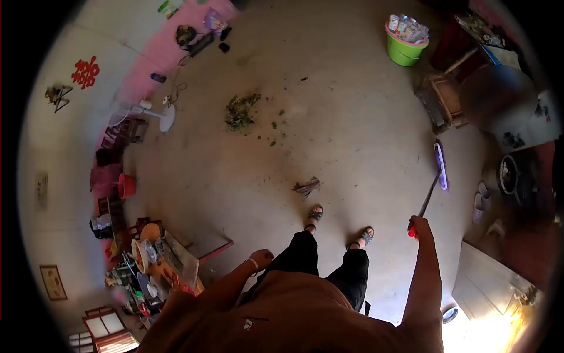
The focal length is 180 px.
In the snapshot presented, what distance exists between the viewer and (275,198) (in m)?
1.390

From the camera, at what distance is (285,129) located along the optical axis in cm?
139.2

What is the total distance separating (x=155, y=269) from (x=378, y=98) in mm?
2265

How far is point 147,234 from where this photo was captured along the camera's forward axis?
41.52 inches

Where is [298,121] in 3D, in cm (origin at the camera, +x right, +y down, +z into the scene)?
(4.7, -46.1, 134.7)

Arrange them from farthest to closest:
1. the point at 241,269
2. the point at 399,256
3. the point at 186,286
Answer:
the point at 399,256 → the point at 186,286 → the point at 241,269

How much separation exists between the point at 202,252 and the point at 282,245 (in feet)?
2.830

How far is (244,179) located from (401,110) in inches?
54.99

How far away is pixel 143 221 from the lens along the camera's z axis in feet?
6.774

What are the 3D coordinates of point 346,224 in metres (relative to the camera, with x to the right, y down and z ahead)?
(0.378, 0.302, 1.186)

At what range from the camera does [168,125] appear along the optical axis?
6.170ft

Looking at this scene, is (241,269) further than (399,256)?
No

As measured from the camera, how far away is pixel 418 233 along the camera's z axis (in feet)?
1.510

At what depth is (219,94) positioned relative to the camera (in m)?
1.655

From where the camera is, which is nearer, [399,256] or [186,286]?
[186,286]

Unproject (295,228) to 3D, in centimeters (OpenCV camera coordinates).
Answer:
(2.5, 35.5, 132.6)

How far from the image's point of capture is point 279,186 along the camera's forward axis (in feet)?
4.566

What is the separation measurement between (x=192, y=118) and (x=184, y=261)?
1603mm

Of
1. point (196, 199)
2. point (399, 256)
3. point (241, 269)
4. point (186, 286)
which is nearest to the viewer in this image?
point (241, 269)

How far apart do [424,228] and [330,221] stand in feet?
2.607

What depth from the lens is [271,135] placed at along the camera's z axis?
1429 mm

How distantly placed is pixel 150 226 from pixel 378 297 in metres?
1.890
